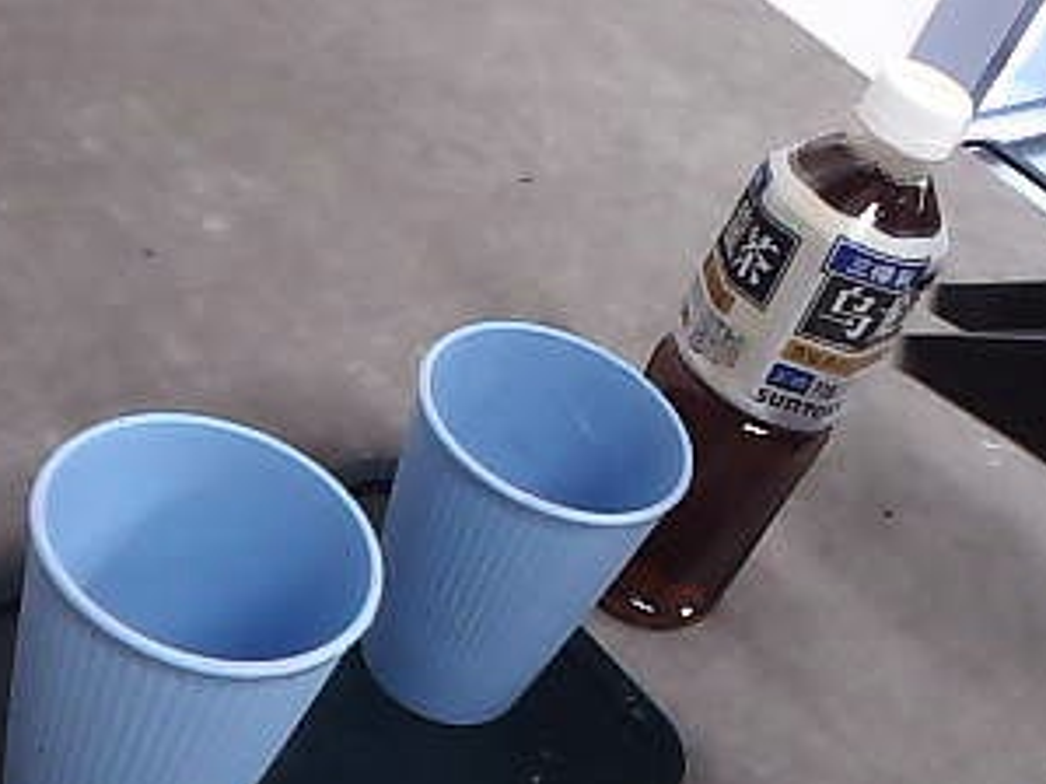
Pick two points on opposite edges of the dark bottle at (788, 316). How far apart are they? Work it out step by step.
Physical size ≈ 21.4 cm
Opposite edges: (611, 609), (936, 74)
Apparent size = √((936 - 611)² + (609 - 74)²) = 626 px
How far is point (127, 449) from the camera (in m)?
0.388
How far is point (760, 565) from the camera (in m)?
0.623
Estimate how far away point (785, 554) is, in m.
0.635
